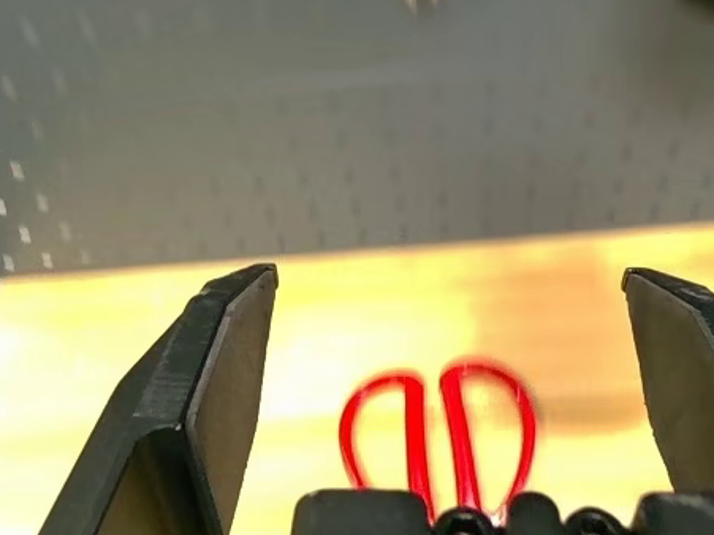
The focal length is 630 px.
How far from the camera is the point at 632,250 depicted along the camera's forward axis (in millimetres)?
346

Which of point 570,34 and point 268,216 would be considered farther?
point 268,216

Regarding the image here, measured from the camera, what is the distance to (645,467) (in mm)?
273

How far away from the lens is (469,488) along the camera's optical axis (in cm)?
28.0

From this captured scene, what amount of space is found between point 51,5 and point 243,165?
0.104 m

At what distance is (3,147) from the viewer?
12.30 inches

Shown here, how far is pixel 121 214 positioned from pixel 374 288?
0.471ft

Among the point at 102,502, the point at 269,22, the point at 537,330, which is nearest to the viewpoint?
the point at 102,502

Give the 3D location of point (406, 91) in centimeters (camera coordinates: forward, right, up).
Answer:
(28.0, 2.2, 8.0)

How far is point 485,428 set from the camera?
299mm

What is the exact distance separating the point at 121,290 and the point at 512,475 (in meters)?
0.248

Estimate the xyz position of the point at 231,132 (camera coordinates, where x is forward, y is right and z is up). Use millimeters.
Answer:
(301, -59, 64)

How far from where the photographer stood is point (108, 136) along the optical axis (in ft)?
1.002

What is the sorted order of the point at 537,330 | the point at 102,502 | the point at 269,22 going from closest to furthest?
the point at 102,502, the point at 269,22, the point at 537,330

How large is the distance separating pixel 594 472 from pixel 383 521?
0.247 m

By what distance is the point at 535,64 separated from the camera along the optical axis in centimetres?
26.9

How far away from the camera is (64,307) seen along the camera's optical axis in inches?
15.13

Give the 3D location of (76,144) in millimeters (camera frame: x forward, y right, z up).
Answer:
(309, -134, 59)

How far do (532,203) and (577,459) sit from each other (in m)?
0.136

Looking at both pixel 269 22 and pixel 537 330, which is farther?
pixel 537 330

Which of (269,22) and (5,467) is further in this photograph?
(5,467)

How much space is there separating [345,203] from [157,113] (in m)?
0.103

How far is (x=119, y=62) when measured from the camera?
273mm
